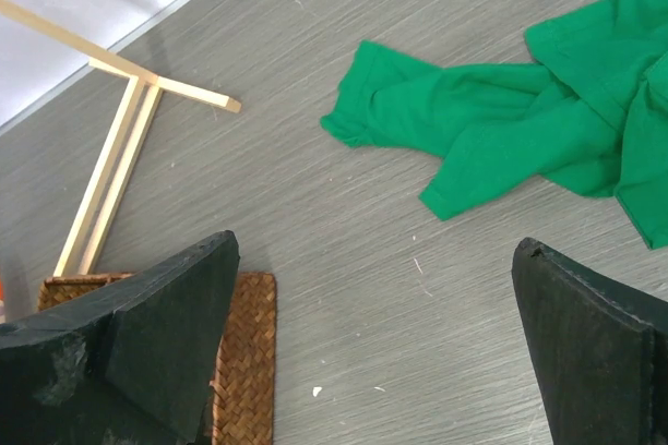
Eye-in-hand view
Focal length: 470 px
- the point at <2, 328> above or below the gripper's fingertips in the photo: below
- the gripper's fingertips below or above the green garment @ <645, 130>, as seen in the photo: below
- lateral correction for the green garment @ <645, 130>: right
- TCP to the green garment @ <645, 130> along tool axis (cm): 15
